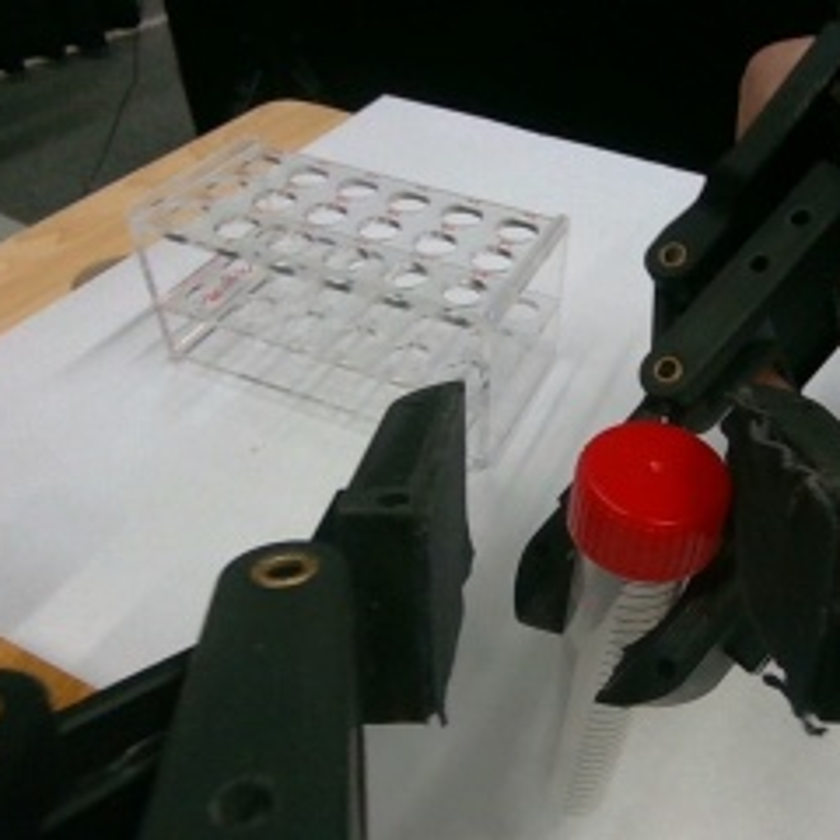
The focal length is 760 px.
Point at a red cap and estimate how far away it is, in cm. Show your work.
Pixel: (649, 495)
Edge pixels: (629, 579), (667, 426)
Apparent span = sqrt((667 - 629)^2 + (579 - 426)^2) = 158 px
Real span: about 2.2 cm
Depth = focal length * real span / apparent span = 760 * 2.2 / 158 = 10.6 cm
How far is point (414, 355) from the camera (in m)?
0.281
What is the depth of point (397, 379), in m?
0.291
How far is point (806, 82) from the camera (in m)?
0.136
